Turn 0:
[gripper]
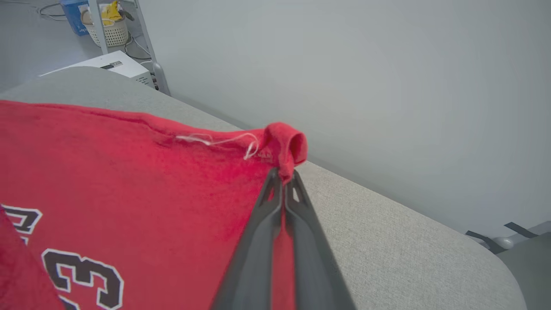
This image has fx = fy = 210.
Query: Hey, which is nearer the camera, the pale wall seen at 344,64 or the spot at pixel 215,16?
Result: the pale wall seen at 344,64
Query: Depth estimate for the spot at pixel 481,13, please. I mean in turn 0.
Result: Maybe 27.4 cm.
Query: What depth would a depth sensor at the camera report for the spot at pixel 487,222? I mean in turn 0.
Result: Its depth is about 46.9 cm.
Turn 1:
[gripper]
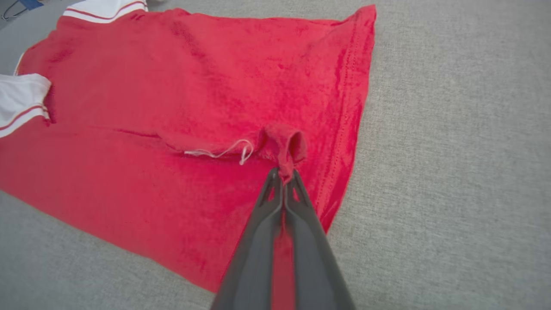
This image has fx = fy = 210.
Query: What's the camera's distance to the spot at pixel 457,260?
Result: Close to 11.4 cm.
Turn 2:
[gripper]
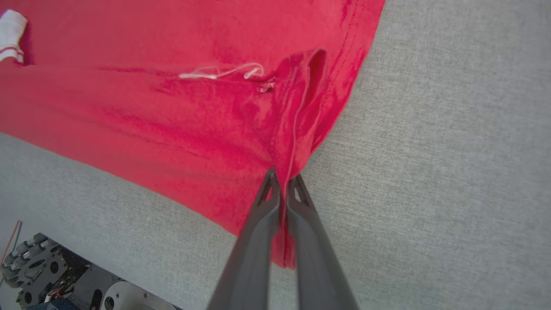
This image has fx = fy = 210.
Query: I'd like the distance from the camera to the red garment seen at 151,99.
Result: The camera is 16.0 cm from the red garment seen at 151,99.
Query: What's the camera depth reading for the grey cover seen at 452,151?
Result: Depth: 12.8 cm.
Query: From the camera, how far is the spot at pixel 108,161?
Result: About 17.2 cm.
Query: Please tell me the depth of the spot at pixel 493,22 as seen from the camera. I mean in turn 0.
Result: 27.2 cm.
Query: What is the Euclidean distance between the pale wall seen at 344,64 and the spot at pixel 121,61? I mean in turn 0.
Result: I'd say 99.8 cm.
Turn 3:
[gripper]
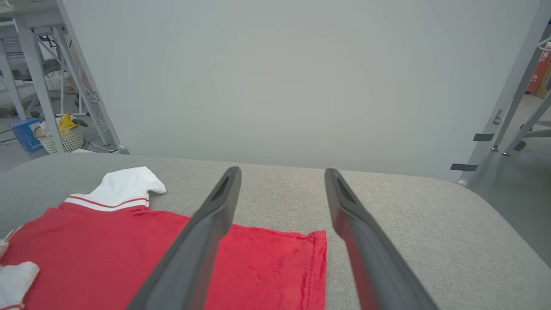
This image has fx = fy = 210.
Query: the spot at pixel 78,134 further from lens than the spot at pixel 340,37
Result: yes
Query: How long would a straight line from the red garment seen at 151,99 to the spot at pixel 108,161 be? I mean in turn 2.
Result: Roughly 6.6 cm.
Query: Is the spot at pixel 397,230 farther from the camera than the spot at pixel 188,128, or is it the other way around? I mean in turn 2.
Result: The spot at pixel 188,128, I'd say.
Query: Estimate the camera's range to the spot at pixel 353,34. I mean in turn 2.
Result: About 13.8 cm.
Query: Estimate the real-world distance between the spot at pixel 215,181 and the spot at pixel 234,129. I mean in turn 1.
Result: 4.3 cm or so.
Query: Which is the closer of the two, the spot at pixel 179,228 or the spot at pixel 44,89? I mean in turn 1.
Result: The spot at pixel 179,228 is closest.
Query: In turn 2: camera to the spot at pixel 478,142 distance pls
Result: About 12.6 cm.
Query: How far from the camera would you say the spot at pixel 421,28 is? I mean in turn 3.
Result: It's roughly 42.9 cm from the lens.
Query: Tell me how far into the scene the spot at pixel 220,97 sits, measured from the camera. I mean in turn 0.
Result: Roughly 71.1 cm from the viewpoint.
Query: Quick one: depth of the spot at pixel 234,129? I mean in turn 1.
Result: I'd say 16.4 cm.
